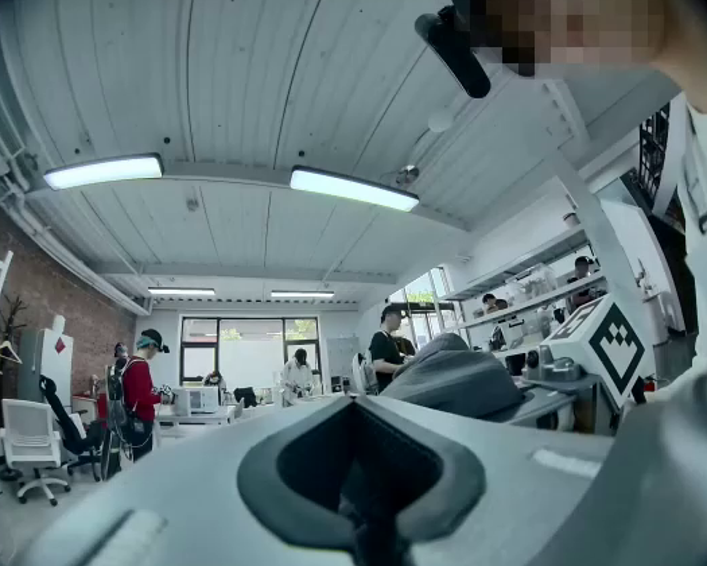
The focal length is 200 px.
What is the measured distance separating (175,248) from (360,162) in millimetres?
2757

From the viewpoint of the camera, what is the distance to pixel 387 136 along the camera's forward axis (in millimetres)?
1549

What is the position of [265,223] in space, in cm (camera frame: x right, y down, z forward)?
(-107.2, -74.8, 234.8)

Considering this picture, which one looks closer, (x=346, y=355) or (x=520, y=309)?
(x=520, y=309)

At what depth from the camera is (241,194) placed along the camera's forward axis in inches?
73.69

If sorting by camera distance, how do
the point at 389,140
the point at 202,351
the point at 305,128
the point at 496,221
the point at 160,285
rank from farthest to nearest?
the point at 202,351, the point at 160,285, the point at 496,221, the point at 389,140, the point at 305,128

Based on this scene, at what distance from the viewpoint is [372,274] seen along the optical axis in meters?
4.160

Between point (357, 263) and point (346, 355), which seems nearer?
point (357, 263)

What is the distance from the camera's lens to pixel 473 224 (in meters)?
2.728

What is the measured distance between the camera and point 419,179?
204.5 cm

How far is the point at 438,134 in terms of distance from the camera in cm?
153.3

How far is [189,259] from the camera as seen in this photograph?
8.786ft

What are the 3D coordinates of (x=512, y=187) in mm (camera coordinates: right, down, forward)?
(2045, -1252, 2130)

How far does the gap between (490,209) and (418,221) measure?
107.1cm

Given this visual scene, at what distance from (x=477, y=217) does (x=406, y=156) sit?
1.611m

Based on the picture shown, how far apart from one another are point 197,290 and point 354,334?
376.6 centimetres

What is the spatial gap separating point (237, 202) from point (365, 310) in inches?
161.04

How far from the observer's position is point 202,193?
1.717 meters

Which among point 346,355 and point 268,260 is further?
point 346,355

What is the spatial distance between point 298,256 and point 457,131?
8.665 feet

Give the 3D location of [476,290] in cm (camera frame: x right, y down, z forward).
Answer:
(164.3, 8.5, 249.5)

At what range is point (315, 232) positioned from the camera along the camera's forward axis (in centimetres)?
267.8

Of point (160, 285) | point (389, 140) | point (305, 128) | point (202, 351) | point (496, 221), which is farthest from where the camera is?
point (202, 351)
